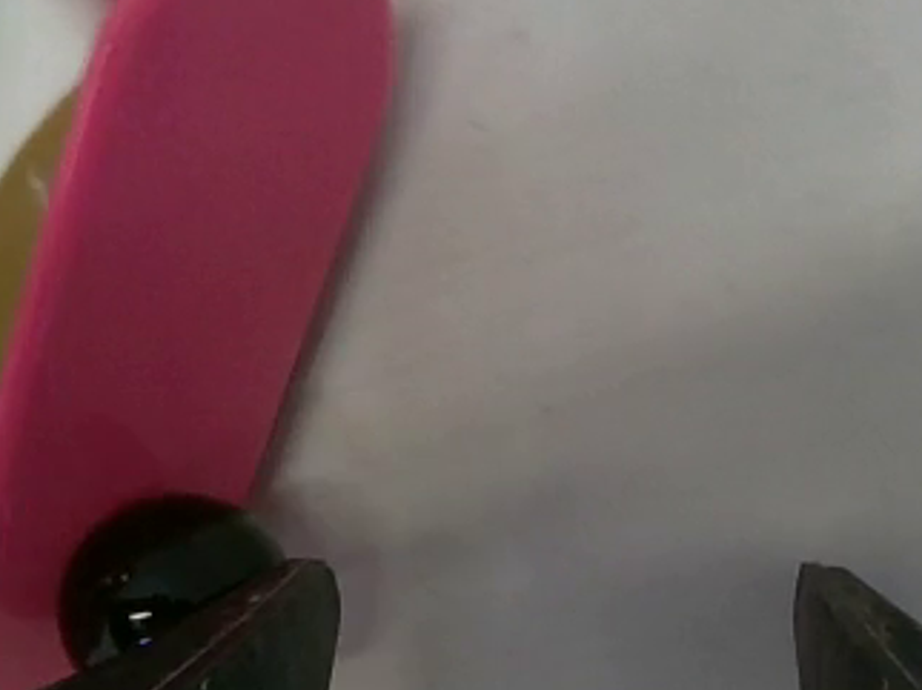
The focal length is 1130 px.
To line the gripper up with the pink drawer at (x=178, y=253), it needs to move 0.046 m to the left.
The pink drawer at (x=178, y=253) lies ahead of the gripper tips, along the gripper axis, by 0.024 m.
